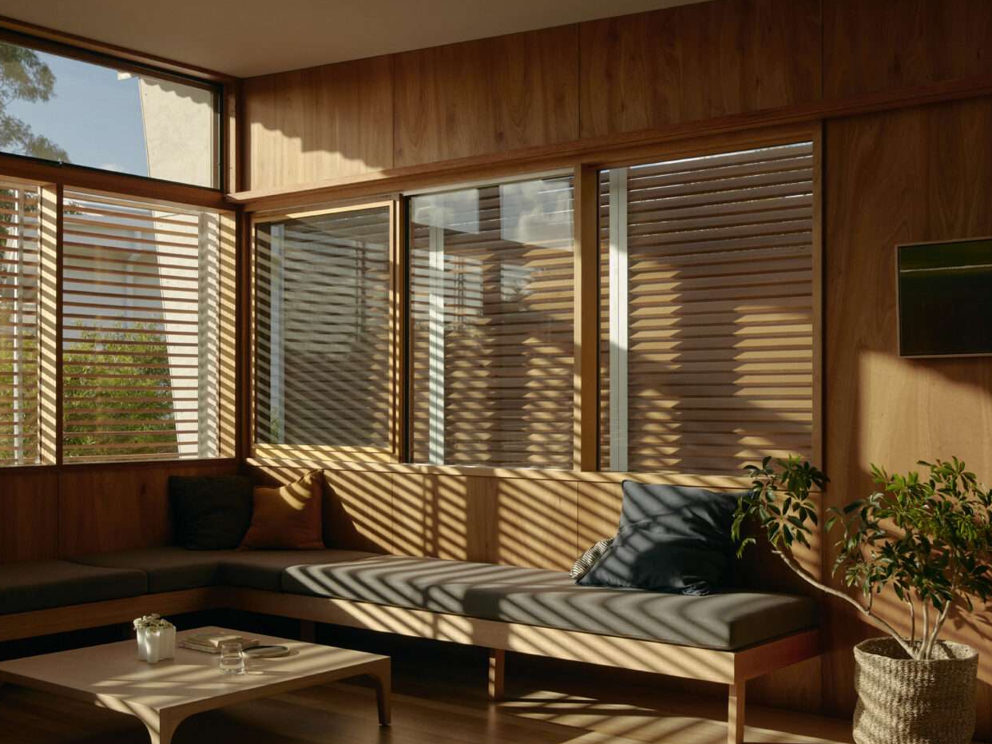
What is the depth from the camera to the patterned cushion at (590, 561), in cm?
490.2
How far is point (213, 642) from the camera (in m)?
4.398
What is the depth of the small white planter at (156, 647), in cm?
413.7
